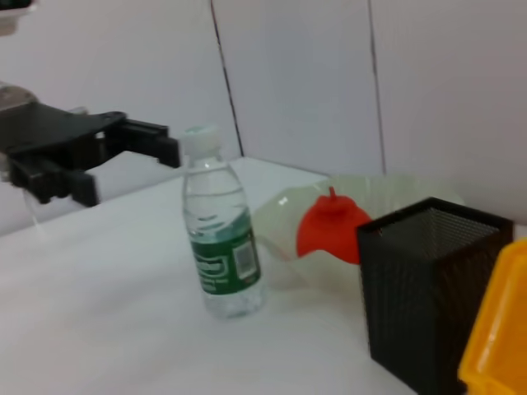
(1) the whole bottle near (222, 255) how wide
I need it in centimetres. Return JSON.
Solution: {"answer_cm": 5.9}
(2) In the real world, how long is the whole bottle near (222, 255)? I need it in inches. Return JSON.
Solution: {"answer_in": 7.0}
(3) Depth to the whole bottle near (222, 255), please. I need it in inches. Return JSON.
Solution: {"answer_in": 17.2}
